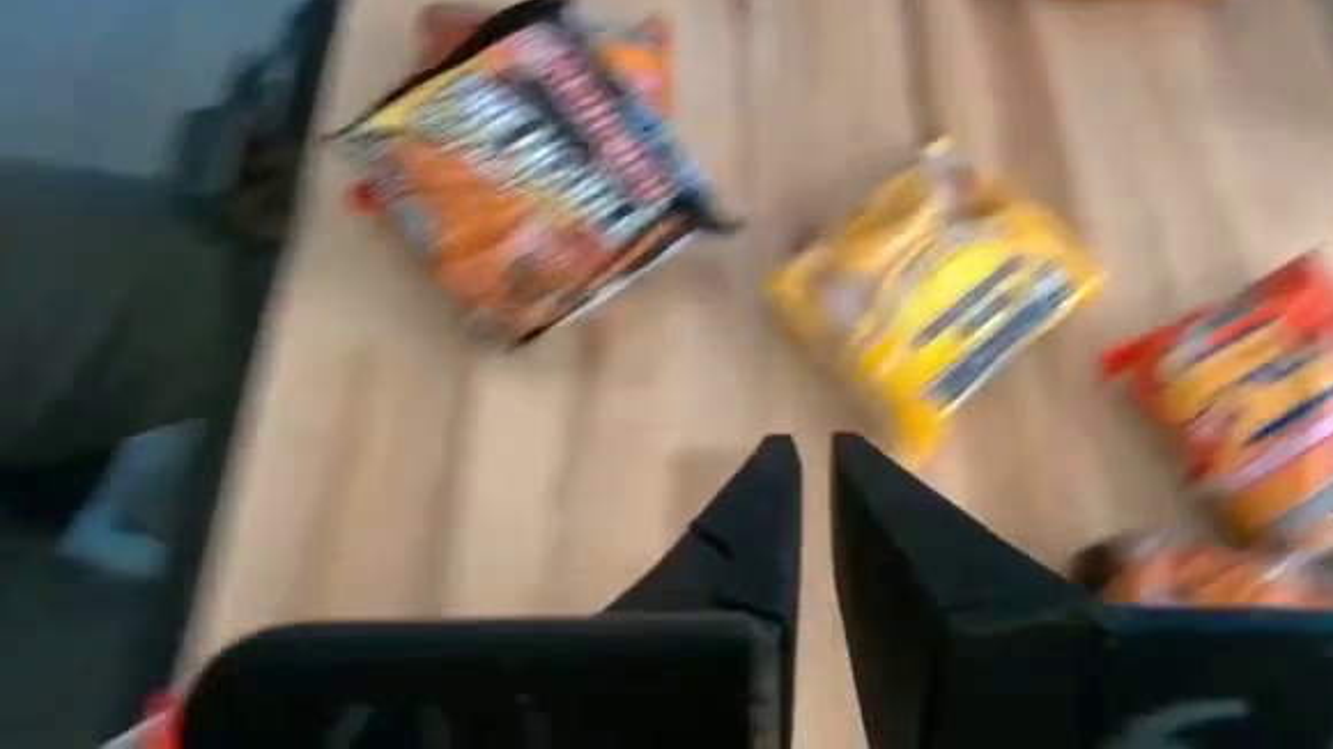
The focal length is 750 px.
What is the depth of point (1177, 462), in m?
0.351
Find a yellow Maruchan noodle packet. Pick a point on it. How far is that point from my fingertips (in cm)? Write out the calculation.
Where the fingertips would meet: at (822, 466), depth: about 10.9 cm
Yellow Maruchan noodle packet: at (952, 269), depth: about 34.6 cm
Forward = object depth - fingertip depth = 34.6 - 10.9 = 23.7 cm
Right of the fingertips: about 8.3 cm
Down from the fingertips: about -5.0 cm
Straight-line distance = sqrt(forward^2 + right^2 + down^2) = sqrt(23.7^2 + 8.3^2 + (-5.0)^2) = 25.6 cm
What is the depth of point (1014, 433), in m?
0.351
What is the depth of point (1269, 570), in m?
0.299
